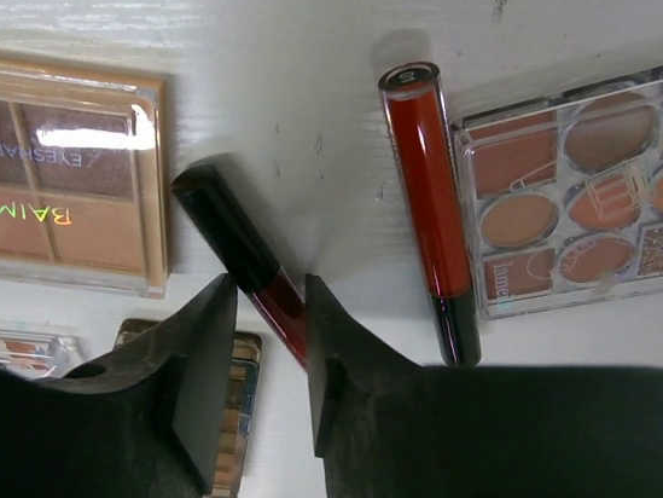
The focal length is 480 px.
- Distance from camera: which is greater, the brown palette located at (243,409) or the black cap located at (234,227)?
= brown palette
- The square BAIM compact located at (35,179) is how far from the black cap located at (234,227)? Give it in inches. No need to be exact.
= 2
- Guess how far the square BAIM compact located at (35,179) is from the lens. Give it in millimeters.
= 124
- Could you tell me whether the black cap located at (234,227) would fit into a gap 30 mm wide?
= yes
